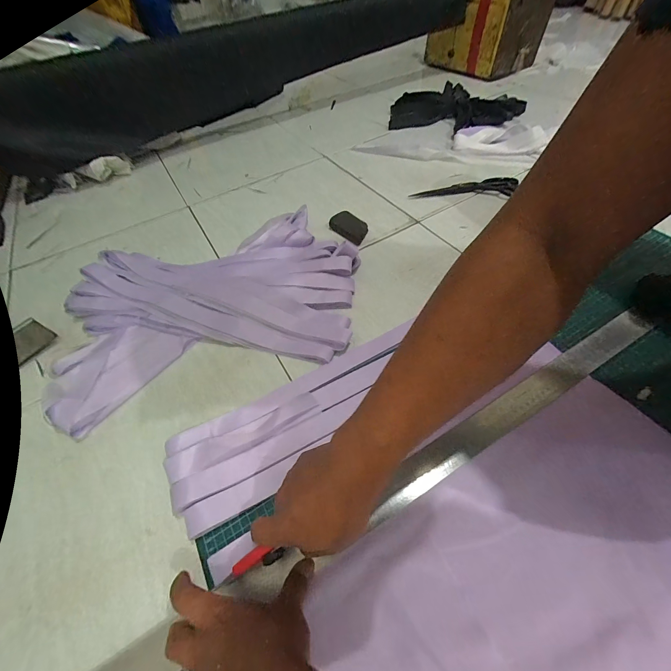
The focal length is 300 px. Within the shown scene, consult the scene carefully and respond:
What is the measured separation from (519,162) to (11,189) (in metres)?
1.308

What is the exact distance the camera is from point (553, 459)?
0.346 m

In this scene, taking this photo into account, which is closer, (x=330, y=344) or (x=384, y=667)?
(x=384, y=667)

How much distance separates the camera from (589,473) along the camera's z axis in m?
0.335

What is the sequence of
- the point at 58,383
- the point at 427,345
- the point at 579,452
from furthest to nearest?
1. the point at 58,383
2. the point at 579,452
3. the point at 427,345

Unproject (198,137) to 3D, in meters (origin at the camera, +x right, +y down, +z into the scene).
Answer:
(-0.426, -0.619, 0.937)

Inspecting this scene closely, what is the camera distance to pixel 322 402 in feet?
1.329

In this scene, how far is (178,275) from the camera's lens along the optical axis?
535 mm

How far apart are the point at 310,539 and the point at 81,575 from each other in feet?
0.892

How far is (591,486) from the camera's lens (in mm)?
328

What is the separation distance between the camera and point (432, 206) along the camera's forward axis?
2.192 ft

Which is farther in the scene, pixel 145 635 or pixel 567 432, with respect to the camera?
pixel 567 432

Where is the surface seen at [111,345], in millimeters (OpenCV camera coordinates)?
(-361, 16, 485)

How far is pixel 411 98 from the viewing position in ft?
3.000

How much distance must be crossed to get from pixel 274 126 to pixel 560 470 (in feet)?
3.842

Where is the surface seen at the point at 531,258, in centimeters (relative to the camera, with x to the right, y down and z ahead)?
(13.2, -5.2, 20.2)

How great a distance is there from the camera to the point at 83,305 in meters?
0.518

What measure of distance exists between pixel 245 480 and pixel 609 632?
0.368 m

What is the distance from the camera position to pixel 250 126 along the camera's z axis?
3.328ft

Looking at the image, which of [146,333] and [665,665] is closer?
[665,665]

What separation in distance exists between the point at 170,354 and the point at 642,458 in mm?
635

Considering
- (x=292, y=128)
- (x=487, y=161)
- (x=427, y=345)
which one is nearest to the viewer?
(x=427, y=345)

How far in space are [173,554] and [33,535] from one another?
170mm
